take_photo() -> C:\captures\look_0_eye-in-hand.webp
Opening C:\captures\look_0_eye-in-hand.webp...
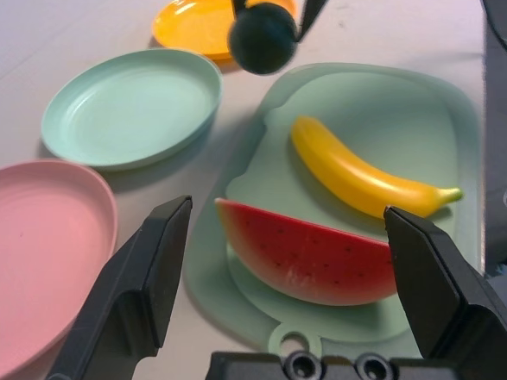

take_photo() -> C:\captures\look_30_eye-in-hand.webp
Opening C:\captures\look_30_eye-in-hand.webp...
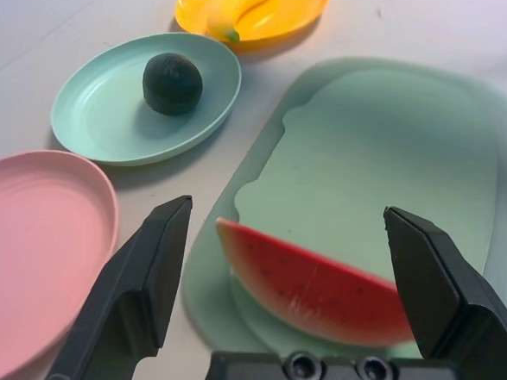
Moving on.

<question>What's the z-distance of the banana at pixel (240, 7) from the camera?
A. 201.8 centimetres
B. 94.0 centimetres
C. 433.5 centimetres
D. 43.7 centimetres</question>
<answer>D</answer>
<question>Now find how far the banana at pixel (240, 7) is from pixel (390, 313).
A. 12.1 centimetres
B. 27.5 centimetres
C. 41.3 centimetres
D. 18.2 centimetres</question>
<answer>C</answer>
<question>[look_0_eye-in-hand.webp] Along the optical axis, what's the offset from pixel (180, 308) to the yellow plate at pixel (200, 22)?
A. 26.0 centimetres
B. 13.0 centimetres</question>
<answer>A</answer>
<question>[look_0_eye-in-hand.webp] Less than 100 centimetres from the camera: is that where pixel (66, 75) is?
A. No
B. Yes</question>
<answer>B</answer>
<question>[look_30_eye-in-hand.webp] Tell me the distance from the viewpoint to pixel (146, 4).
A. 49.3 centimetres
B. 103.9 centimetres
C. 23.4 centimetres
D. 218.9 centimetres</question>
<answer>A</answer>
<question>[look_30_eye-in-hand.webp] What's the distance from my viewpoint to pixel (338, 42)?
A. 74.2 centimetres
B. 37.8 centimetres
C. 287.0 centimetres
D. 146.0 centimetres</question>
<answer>B</answer>
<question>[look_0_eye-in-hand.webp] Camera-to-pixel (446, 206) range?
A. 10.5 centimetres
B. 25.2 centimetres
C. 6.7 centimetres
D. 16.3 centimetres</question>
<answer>B</answer>
